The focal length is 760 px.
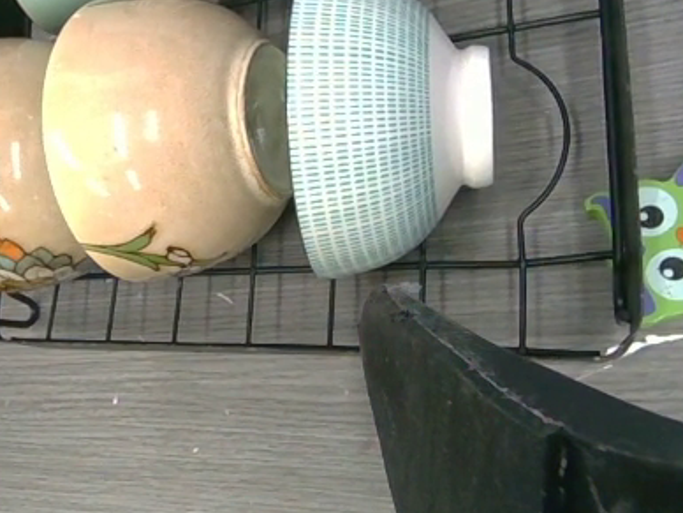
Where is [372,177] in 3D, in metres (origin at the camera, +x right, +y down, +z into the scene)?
(0.008, -0.024, 0.236)

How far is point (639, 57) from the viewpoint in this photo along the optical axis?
31.6 cm

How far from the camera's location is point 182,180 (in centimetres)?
25.0

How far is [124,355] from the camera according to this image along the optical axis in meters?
0.37

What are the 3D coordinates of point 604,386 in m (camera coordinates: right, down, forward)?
(0.092, 0.046, 0.305)

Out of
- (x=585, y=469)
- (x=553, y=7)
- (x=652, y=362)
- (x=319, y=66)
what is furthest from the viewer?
(x=553, y=7)

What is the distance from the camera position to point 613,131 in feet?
0.92

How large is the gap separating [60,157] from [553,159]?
0.622ft

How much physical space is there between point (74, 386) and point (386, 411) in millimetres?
278

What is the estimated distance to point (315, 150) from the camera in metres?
0.23

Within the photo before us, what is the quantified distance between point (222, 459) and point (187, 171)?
15.2cm

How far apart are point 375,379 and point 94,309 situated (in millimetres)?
265

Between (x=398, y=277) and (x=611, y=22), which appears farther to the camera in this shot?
(x=398, y=277)

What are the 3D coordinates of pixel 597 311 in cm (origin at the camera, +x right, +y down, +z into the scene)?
(9.1, 1.9, 30.8)

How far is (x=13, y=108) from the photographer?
26.9cm

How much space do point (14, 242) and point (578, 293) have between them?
215 millimetres

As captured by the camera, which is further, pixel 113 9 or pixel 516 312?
pixel 516 312

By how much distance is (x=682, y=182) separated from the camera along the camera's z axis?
28.9 centimetres

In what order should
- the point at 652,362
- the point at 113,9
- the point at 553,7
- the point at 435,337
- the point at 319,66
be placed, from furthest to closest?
the point at 553,7 > the point at 652,362 > the point at 113,9 > the point at 319,66 > the point at 435,337

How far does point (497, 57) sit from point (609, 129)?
0.07 m

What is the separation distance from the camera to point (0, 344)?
1.286 feet

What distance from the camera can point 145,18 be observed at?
256mm

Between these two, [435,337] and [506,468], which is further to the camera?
[435,337]
